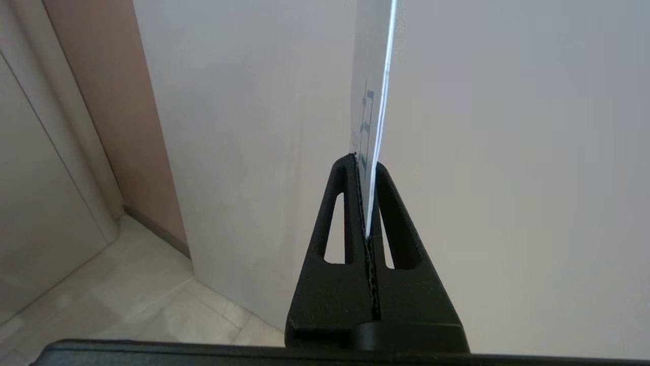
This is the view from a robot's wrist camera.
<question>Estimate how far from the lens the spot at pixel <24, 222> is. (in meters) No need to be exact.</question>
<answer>0.69 m</answer>
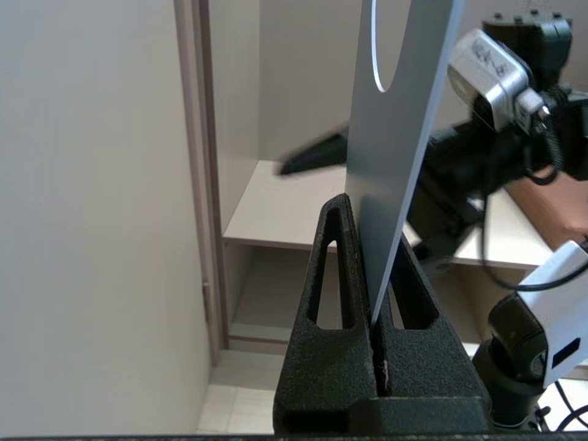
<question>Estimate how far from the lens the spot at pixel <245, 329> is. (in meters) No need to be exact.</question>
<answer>1.23 m</answer>
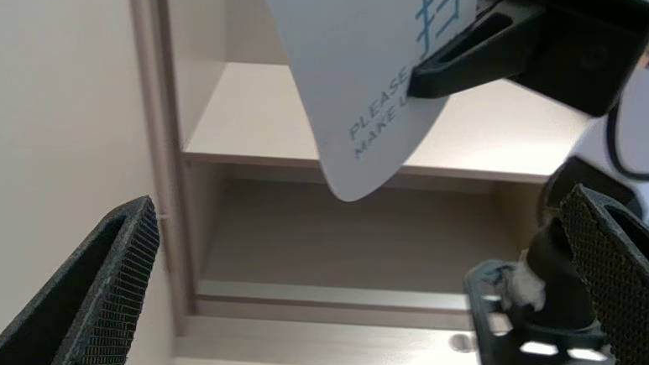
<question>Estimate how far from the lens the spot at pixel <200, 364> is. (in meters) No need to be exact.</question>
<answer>1.09 m</answer>
